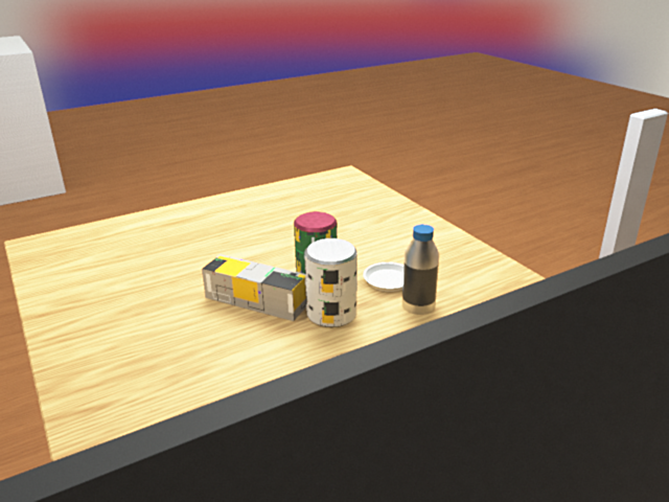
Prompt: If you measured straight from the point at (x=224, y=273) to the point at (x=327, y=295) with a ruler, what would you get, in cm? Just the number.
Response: 17

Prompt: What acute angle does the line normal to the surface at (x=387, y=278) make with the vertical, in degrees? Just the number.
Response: 0

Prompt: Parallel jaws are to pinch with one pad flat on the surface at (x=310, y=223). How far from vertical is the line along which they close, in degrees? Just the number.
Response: 1

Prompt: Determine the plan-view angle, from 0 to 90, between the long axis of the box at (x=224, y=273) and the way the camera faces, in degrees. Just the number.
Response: 65

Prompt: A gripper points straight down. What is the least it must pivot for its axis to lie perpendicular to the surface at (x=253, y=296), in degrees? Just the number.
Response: 90

